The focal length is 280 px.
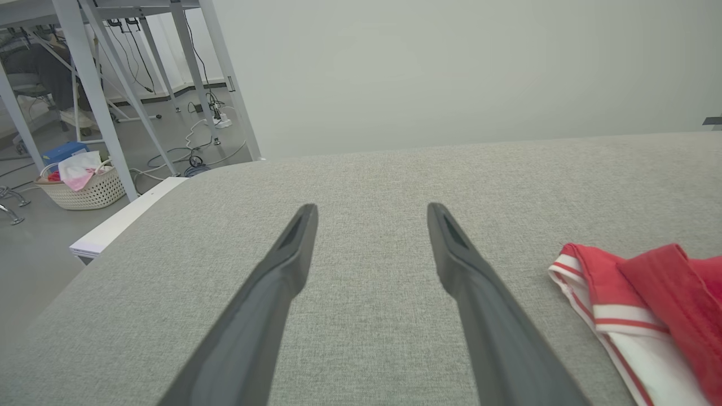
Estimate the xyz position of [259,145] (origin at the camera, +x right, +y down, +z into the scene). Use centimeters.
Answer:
(-27.3, -12.9, 73.5)

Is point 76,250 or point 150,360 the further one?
point 76,250

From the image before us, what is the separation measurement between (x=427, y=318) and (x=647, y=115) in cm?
82.0

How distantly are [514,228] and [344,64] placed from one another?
1.652ft

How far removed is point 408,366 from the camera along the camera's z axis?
0.177 meters

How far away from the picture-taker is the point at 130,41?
201.8 centimetres

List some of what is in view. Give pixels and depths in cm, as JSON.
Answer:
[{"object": "pale woven basket", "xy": [87, 192], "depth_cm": 104.0}, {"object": "plain pale wall", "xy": [451, 73], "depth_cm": 60.4}]

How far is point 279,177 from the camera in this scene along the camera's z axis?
40.3 centimetres

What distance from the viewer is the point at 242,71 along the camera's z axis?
2.056 ft

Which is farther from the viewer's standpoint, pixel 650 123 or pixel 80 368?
pixel 650 123

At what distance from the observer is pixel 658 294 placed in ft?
0.517

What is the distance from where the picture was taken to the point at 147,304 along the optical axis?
0.783 ft

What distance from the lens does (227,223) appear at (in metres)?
0.323

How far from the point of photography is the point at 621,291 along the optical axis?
0.173 meters

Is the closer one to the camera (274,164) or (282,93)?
(274,164)

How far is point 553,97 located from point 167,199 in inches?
31.51

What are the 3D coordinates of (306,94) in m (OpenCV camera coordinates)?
(-0.129, -0.234, 0.648)

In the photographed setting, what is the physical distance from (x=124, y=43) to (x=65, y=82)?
1.694 ft
